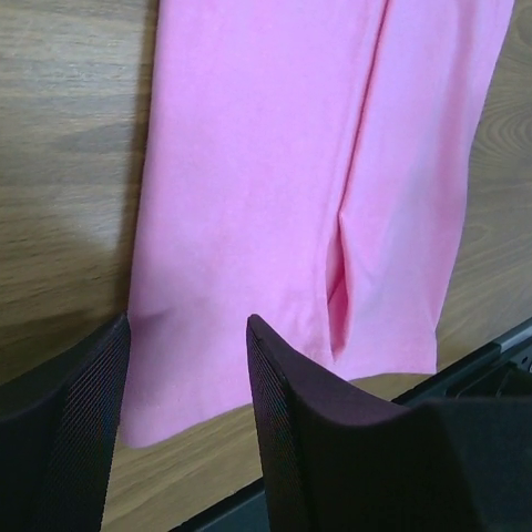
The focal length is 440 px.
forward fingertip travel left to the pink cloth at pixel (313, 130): 89 mm
